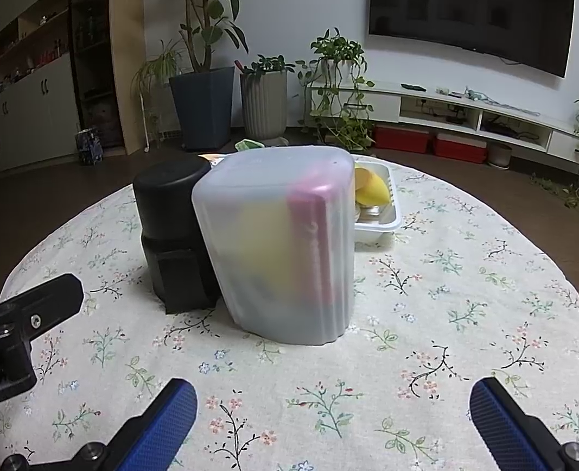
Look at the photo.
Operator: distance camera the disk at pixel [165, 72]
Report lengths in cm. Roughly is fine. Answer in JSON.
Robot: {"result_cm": null}
Operator: please estimate depth for the floral cloth at pixel [439, 321]
Report lengths in cm. Roughly is fine. Answer in JSON.
Robot: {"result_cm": 25}
Operator: Range to the spot at [168, 308]? Report lengths in cm. Roughly is fine. Answer in JSON.
Robot: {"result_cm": 27}
Operator: Distance between the black cylindrical canister at pixel [170, 228] and the spot at [328, 149] please
Report lengths in cm. Roughly is fine. Answer in JSON.
Robot: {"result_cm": 13}
Operator: At which pixel can you see the frosted translucent container, and how far away, in cm? Answer in JSON.
Robot: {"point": [285, 242], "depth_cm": 20}
Operator: Locate a white tray with one point. Answer in JSON.
Robot: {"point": [382, 226]}
Operator: If you measured straight from the spot at [161, 406] to the spot at [473, 314] with a ruler, what would you get? Report lengths in cm. Roughly is fine. Answer in JSON.
Robot: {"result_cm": 26}
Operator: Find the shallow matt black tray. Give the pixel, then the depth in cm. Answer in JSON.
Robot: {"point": null, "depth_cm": null}
